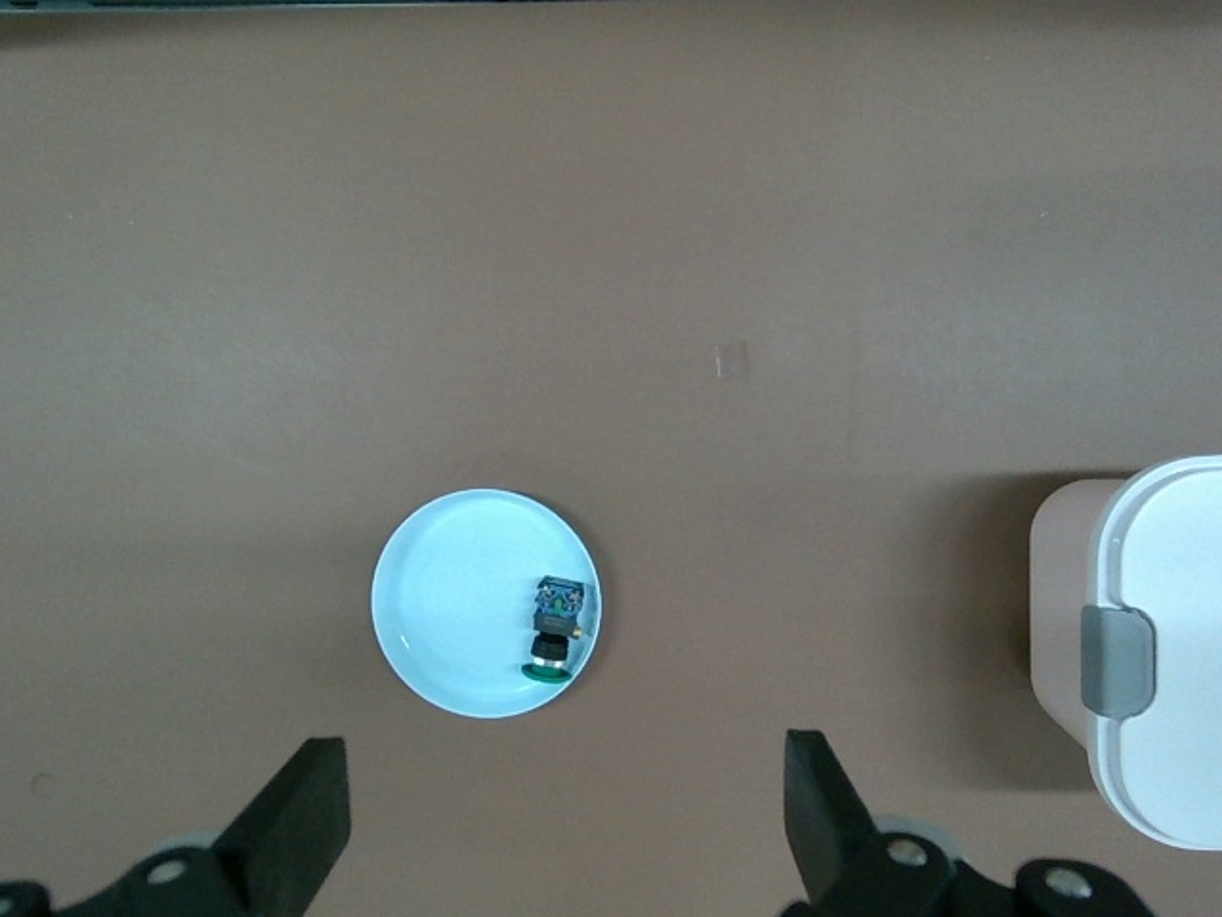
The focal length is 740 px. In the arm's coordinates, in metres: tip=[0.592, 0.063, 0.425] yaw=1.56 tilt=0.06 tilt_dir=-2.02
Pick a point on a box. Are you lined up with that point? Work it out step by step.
Box: at (1165, 652)
Going straight down, the gripper lands at: (636, 510)
Error right in the picture ≈ 0.311 m
Error up in the picture ≈ -0.068 m
Picture right, in the arm's axes = (cos(yaw), sin(yaw)) = (cos(1.56), sin(1.56)) = (0.011, 1.000)
Picture up, in the arm's axes = (-sin(yaw), cos(yaw)) = (-1.000, 0.011)
Move = error right × picture right + error up × picture up = 0.311 × (0.011, 1.000) + (-0.068) × (-1.000, 0.011) = (0.071, 0.310) m
New position = tip + move = (0.592, 0.063) + (0.071, 0.310) = (0.663, 0.373) m
Distance to move = √(0.071² + 0.310²) = 0.318 m
Lined up (within 0.02 m)? 0.318 ≥ 0.02, so no
